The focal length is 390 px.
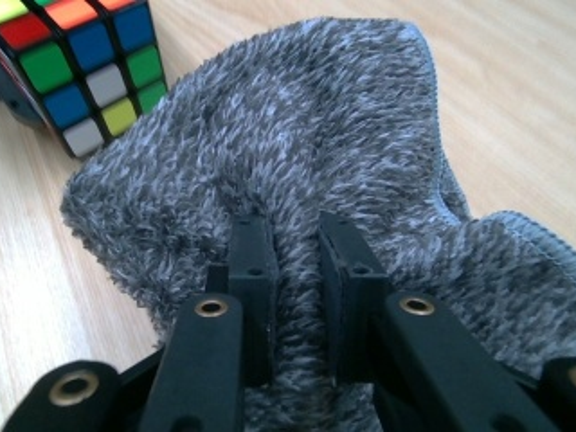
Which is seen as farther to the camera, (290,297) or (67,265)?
(67,265)

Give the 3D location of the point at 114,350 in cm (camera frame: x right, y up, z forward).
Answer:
(-6.4, -4.9, 13.9)

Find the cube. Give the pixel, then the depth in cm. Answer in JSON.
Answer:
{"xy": [78, 69], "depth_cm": 15.3}

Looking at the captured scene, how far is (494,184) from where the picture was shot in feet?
0.678

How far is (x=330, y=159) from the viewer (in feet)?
0.376

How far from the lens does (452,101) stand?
9.57 inches

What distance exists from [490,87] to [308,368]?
0.775 feet

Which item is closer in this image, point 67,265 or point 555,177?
point 67,265

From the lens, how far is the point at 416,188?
0.112 meters

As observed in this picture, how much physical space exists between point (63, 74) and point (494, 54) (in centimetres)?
26.8

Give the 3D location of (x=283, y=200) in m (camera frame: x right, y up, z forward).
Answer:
(-0.001, 0.004, 0.105)

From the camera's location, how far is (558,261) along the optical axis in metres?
0.096

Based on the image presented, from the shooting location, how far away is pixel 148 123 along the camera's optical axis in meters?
0.121

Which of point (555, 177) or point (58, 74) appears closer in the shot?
point (58, 74)

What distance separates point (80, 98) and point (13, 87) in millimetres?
47

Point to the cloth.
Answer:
[308, 162]

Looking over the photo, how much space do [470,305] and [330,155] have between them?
0.053 m

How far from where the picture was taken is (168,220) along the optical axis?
3.97 inches

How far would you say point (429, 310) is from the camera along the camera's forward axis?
7.0 cm
